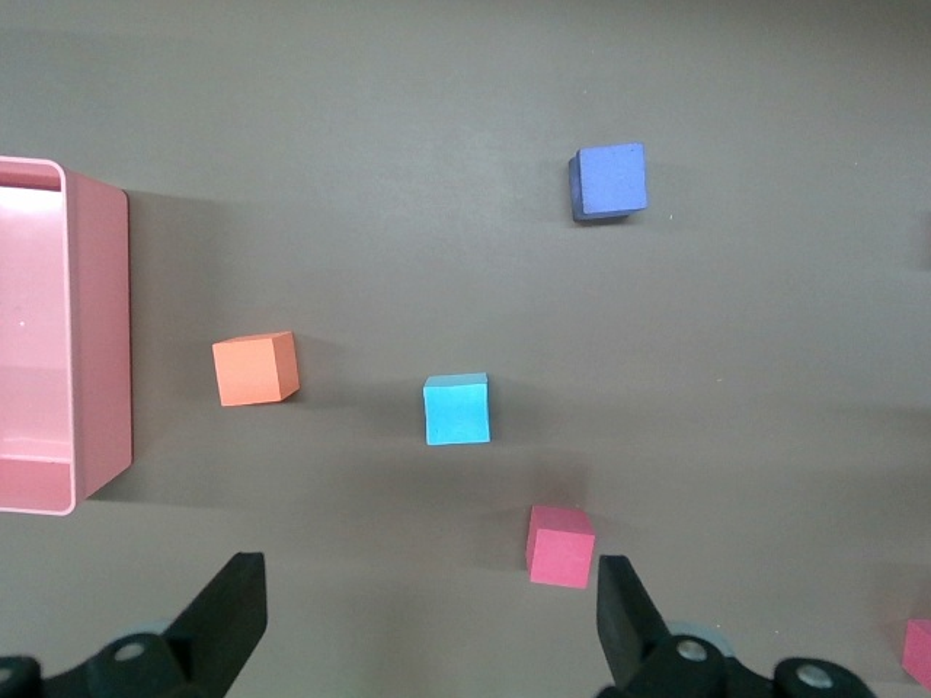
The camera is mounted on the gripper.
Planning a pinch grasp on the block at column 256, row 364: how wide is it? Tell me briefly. It measures about 76 mm.
